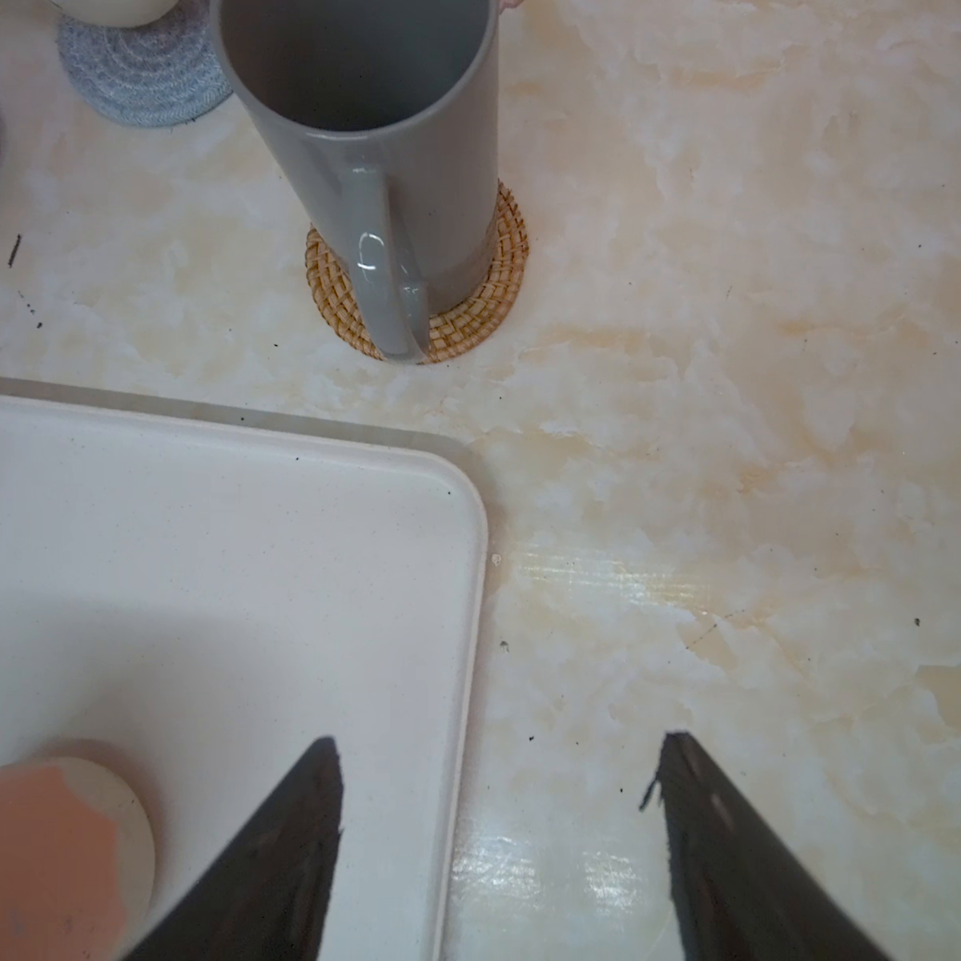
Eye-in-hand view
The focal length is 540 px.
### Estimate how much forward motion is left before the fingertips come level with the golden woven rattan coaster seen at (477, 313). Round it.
8 inches

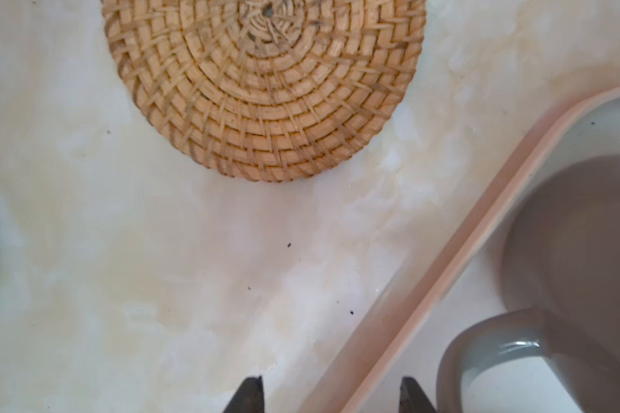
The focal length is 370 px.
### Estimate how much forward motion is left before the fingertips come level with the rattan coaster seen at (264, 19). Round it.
3 inches

